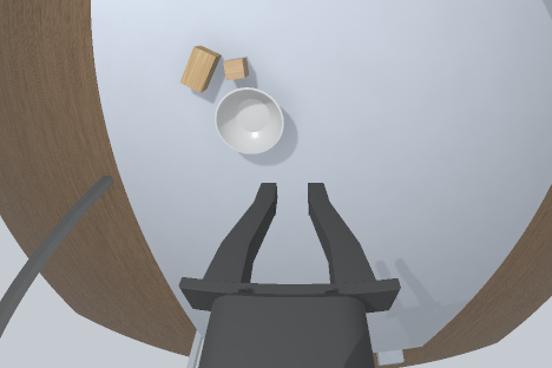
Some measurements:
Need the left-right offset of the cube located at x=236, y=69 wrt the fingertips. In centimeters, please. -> Roughly 8.2 centimeters left.
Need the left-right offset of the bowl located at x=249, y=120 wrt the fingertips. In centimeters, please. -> Roughly 7.3 centimeters left.
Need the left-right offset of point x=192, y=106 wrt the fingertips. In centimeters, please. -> Roughly 16.9 centimeters left.
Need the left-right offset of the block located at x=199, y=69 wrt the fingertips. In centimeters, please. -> Roughly 13.8 centimeters left.
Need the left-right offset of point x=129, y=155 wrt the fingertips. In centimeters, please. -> Roughly 33.9 centimeters left.
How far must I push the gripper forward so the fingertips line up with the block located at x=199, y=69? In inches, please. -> Close to 8.2 inches.
